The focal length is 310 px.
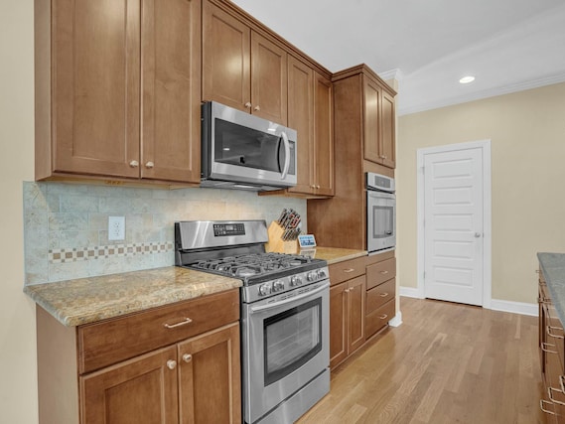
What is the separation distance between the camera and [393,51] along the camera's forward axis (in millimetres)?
2887

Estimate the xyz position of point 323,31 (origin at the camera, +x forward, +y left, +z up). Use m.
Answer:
(2.56, -0.34, 1.49)

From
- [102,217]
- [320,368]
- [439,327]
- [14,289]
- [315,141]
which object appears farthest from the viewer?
[439,327]

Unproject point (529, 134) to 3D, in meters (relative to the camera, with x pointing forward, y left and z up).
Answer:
(3.66, -2.92, 0.91)

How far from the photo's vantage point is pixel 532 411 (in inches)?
75.0

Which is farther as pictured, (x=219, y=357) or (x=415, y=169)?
(x=415, y=169)

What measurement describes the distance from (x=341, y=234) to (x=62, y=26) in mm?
2370

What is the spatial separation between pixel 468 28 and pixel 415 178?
7.28 ft

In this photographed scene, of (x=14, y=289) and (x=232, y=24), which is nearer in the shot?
(x=14, y=289)

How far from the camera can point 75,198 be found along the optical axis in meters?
1.59

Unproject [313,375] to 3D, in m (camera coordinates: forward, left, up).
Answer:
(1.98, -0.20, -1.04)

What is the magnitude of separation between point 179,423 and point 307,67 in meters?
2.55

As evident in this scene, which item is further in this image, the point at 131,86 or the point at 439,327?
the point at 439,327

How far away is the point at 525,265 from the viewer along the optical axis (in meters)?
3.69

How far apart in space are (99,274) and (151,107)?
0.91 m

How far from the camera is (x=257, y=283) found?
63.1 inches

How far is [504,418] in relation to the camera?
1.85 metres

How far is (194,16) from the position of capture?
1727mm

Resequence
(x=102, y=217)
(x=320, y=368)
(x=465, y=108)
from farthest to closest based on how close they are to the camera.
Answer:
(x=465, y=108)
(x=320, y=368)
(x=102, y=217)

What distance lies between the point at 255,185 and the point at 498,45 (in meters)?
2.58

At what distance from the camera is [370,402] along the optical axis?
2011 mm

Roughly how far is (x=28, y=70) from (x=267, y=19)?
165cm

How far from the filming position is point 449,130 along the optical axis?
13.8ft
